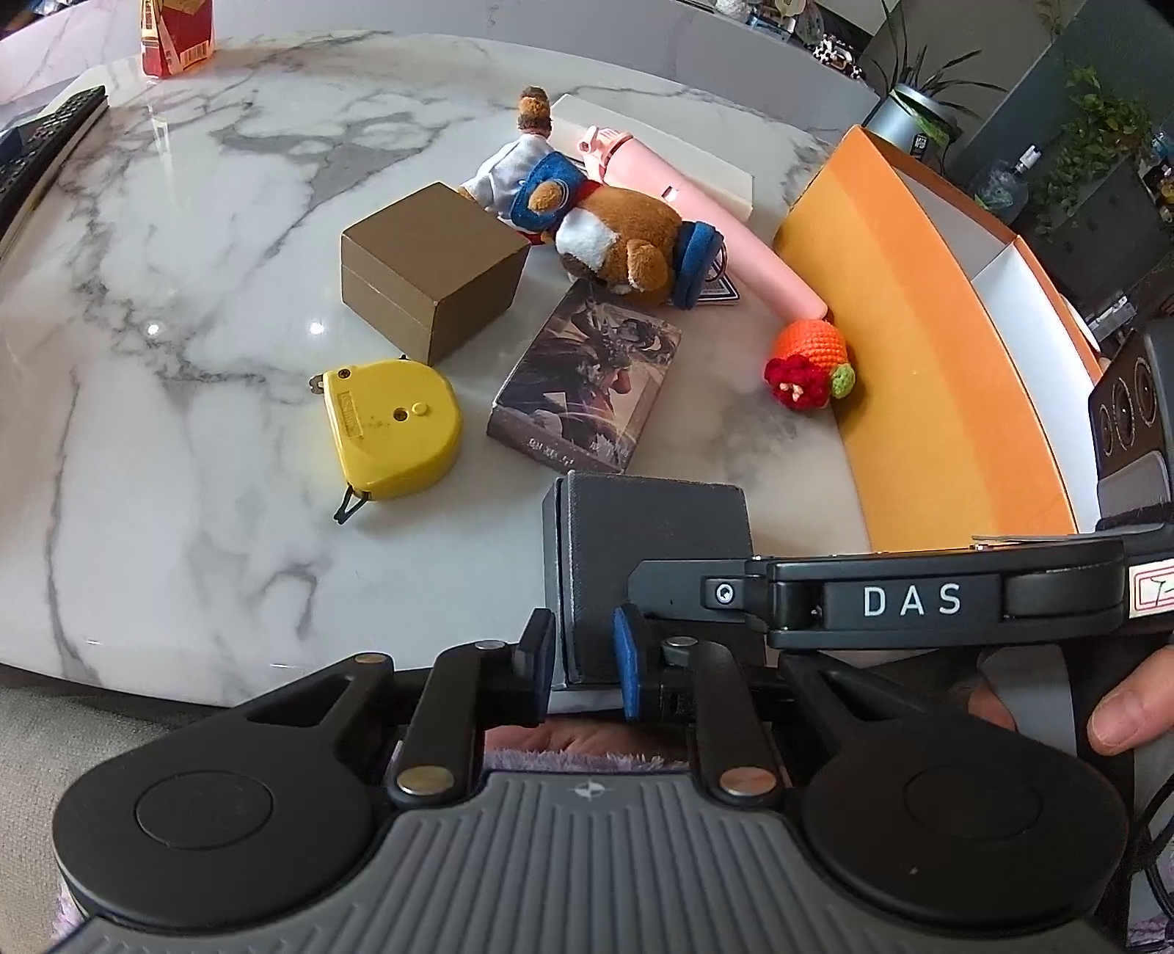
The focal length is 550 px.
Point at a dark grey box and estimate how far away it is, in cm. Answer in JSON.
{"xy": [654, 517], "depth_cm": 18.1}
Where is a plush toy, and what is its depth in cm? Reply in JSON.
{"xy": [610, 232], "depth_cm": 21.8}
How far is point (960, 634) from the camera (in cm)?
8.8
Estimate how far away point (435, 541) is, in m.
0.194
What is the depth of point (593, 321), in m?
0.230
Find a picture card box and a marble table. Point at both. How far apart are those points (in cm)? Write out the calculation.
Picture card box: pixel (588, 386), depth ~ 21.4 cm
Marble table: pixel (184, 221), depth ~ 21.5 cm
Difference across the image ~ 24.9 cm
Depth difference = 21.5 - 21.4 = 0.1 cm
Total distance = sqrt(difference across the image**2 + depth difference**2) = sqrt(24.9**2 + 0.1**2) = 24.9 cm
